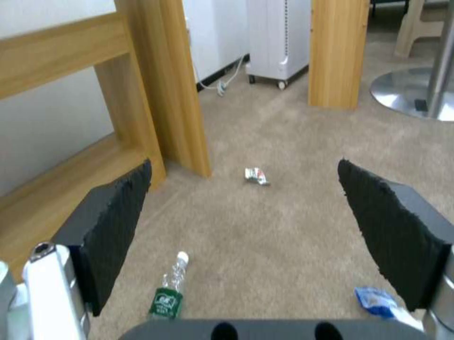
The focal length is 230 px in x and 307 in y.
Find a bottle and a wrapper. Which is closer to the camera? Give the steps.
Bottle: at (169, 290), depth: about 51.7 cm
Wrapper: at (256, 176), depth: about 80.1 cm
Comparison: 51.7 < 80.1
Closer: bottle
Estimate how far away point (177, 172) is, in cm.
94.0
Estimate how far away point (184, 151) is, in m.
0.904
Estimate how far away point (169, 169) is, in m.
0.967
